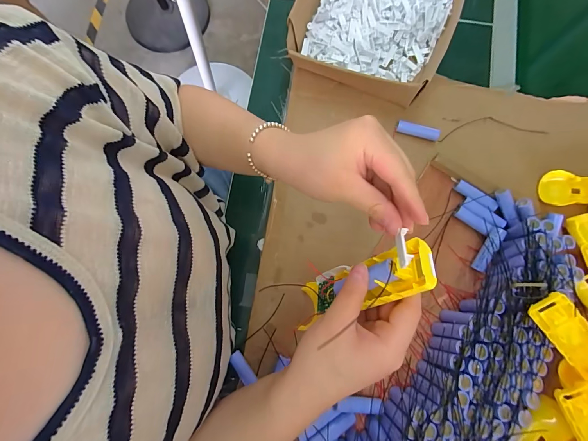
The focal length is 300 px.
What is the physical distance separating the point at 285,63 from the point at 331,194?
381 mm

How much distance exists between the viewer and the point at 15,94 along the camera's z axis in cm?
17.9

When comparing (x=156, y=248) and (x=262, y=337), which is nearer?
(x=156, y=248)

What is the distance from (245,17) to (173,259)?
5.016ft

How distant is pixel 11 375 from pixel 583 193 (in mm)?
665

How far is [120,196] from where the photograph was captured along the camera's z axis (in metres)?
0.230

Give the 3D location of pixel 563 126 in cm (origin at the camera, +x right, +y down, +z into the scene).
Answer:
(43.5, -15.1, 48.6)

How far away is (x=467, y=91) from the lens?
0.503 meters

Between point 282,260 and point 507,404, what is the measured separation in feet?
1.047

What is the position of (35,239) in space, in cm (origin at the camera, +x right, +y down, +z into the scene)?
(-15.0, 1.1, 17.5)

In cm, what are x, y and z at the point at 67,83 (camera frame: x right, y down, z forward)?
(-15.8, -9.6, 21.0)

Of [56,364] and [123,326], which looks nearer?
[56,364]

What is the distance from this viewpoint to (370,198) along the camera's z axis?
0.230m

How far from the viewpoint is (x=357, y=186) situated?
9.03 inches

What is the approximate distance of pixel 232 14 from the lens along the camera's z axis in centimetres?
140.3

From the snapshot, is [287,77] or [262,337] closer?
[262,337]

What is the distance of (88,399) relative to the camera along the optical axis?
0.182 meters

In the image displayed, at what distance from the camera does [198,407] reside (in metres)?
0.266

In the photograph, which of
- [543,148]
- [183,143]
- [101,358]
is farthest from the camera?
[543,148]

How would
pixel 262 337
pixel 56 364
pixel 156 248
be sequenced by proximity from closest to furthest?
pixel 56 364
pixel 156 248
pixel 262 337

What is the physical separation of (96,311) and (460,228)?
17.91 inches

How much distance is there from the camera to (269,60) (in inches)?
20.84

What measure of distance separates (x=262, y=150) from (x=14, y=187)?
17.3 centimetres
